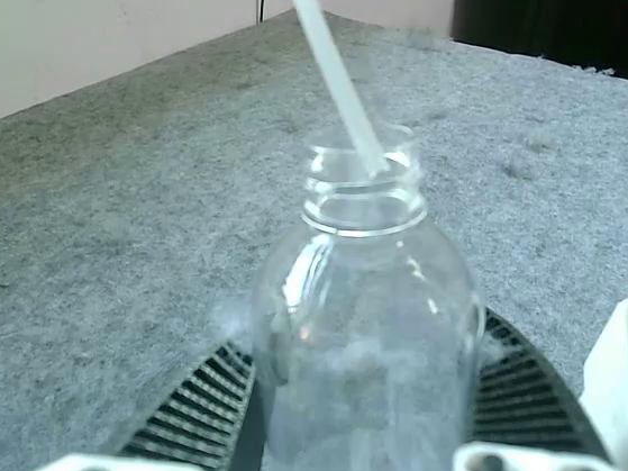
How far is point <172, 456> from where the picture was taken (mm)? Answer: About 86mm.
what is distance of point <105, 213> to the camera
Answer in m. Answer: About 0.35m.
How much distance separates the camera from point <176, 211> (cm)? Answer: About 35cm.
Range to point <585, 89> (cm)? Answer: About 51cm.
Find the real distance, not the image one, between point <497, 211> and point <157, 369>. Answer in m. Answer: About 0.24m.
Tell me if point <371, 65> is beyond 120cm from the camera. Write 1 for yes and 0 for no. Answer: 0
